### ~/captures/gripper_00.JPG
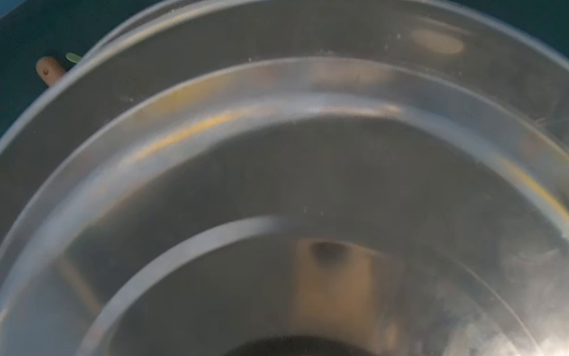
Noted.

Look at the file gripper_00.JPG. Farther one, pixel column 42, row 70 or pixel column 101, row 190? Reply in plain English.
Pixel column 42, row 70 is the farther one.

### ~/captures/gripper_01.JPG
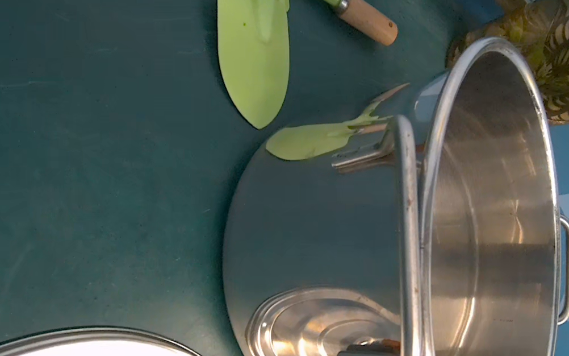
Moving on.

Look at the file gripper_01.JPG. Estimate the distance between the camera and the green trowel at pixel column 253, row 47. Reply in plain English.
31.5 centimeters.

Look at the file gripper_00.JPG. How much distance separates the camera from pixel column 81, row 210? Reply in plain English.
Approximately 11.7 centimeters.

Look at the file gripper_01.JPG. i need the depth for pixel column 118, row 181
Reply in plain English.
The depth is 24.5 centimeters.

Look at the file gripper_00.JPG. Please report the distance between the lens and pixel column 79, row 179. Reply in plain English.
Roughly 11.8 centimeters from the viewpoint.

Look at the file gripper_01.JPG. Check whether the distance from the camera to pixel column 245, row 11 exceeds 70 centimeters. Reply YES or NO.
NO.

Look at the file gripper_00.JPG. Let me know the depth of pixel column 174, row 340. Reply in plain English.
It's about 10.6 centimeters away.

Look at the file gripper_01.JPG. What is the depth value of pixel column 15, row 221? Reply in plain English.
Roughly 20.9 centimeters from the viewpoint.

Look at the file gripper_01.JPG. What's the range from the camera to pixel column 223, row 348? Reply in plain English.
It's about 27.7 centimeters away.

